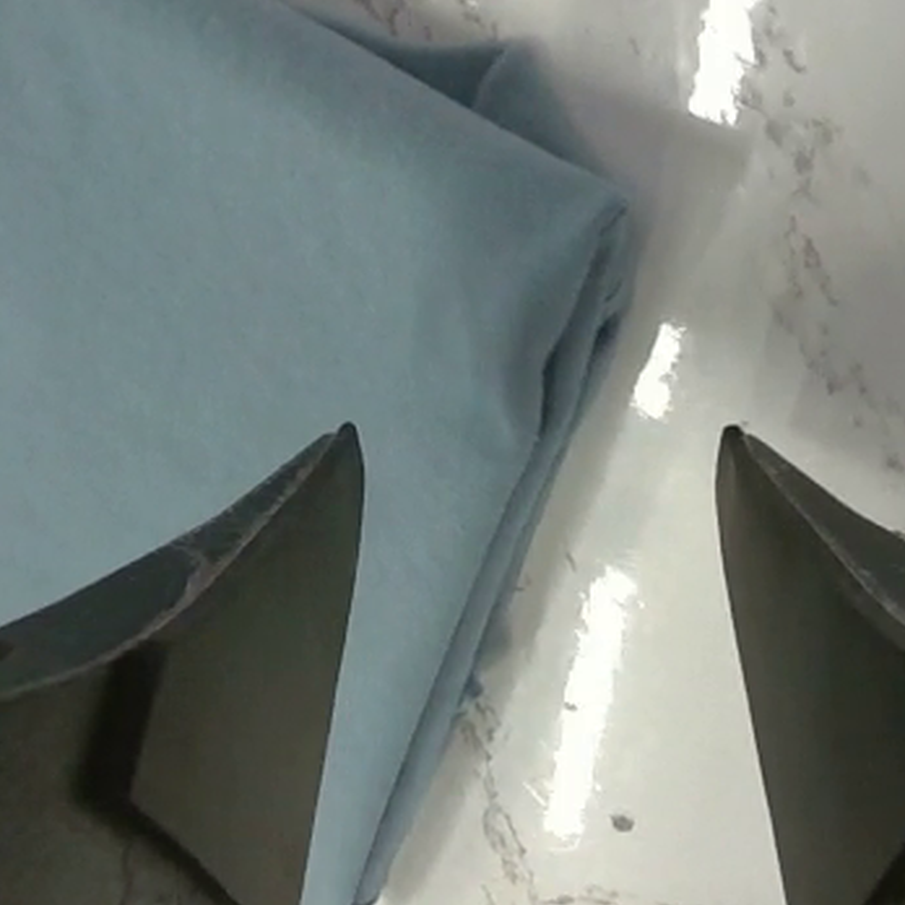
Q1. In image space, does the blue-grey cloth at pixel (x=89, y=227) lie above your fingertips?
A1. Yep.

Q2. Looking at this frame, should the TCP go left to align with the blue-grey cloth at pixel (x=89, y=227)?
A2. yep

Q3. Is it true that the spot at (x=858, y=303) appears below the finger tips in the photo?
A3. Nope.

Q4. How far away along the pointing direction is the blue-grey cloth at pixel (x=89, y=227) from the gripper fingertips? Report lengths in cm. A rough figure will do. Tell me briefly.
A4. Around 7 centimetres forward.

